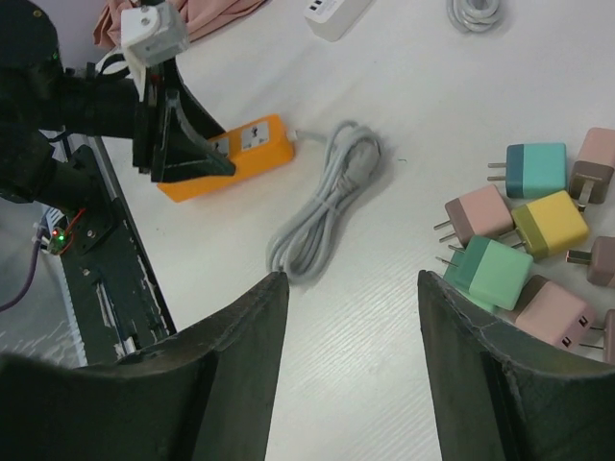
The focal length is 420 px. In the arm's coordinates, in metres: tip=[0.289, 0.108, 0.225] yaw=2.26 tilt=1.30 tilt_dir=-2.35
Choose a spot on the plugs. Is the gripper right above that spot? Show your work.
Plugs: pixel (546, 226)
Going straight down, the gripper lands at: (453, 348)
Offset right in the picture ≈ 0.082 m
Offset up in the picture ≈ 0.083 m
Picture right, in the arm's axes = (cos(yaw), sin(yaw)) = (cos(2.26), sin(2.26)) = (-0.636, 0.772)
Picture up, in the arm's axes = (-sin(yaw), cos(yaw)) = (-0.772, -0.636)
Move = offset right × picture right + offset up × picture up = 0.082 × (-0.636, 0.772) + 0.083 × (-0.772, -0.636) = (-0.116, 0.011) m
New position = tip + move = (0.289, 0.108) + (-0.116, 0.011) = (0.173, 0.119) m
Distance to move = √((-0.116)² + 0.011²) = 0.117 m
Lined up (within 0.02 m)? 0.117 ≥ 0.02, so no
